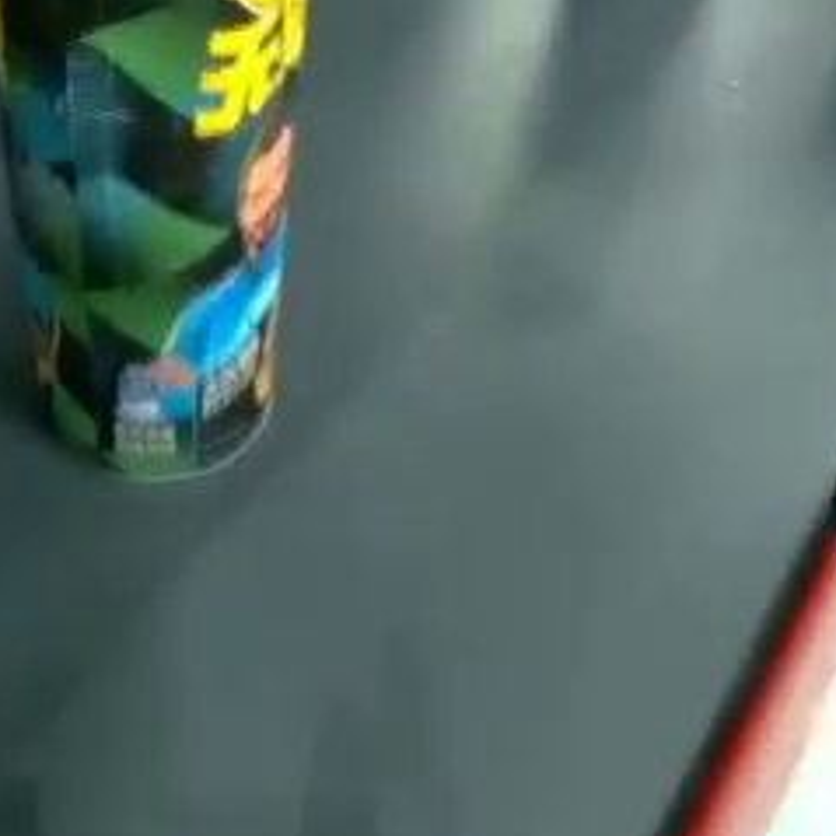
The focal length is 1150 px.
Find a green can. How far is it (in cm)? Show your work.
Position in the image: (134, 180)
Edge pixels: (8, 180), (292, 180)
Apparent size = 292 - 8 = 284 px
Actual size ≈ 6.5 cm
Distance from the camera = focal length × actual size / apparent size = 1150 × 6.5 / 284 = 26.3 cm
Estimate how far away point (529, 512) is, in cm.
32.5
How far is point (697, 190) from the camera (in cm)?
41.4
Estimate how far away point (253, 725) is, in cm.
28.6
